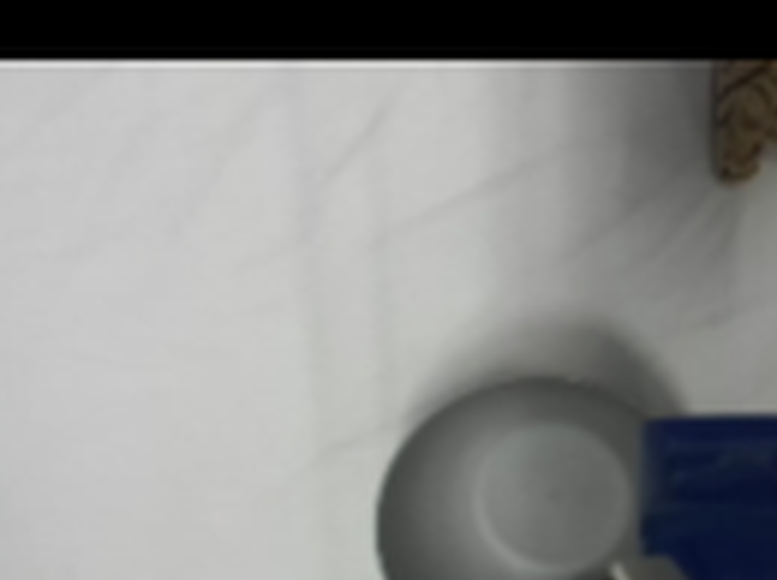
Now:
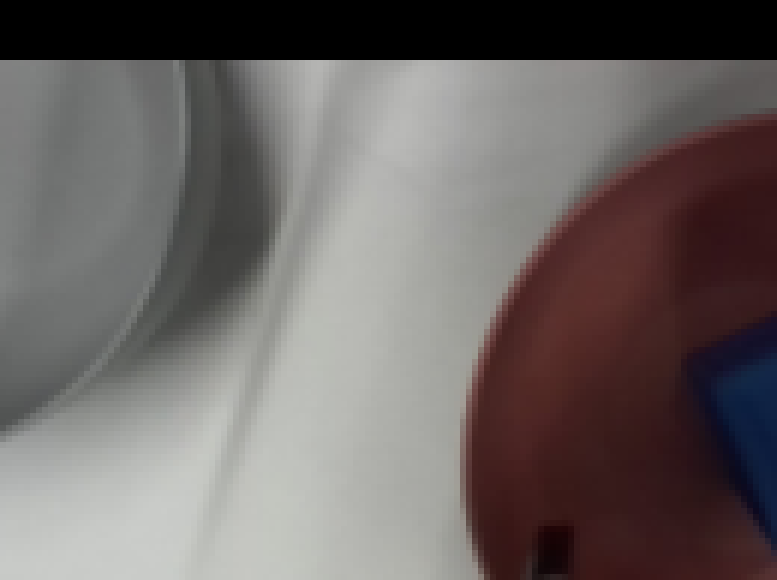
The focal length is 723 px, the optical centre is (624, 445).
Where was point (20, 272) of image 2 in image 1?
[588, 557]
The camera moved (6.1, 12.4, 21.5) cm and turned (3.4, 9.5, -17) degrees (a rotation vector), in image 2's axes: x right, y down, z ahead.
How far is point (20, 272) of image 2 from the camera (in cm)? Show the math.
Match in image 1: (588, 557)
Lens distortion: small
Without the rotation = (588, 557) rotated by (-3.4, -9.5, 17) degrees = (427, 570)
Shift in x = 427 − 20 = 407 px
Pixels from centre = 427 − 624 = -197 px
Depth = (focal length × move right − pixels from centre × move ahead) / shift = (723 × 6.1 − (-197) × 21.5) / 407 = (4410.3 − (-4235.5)) / 407 = 8645.8 / 407 = 21.2 cm
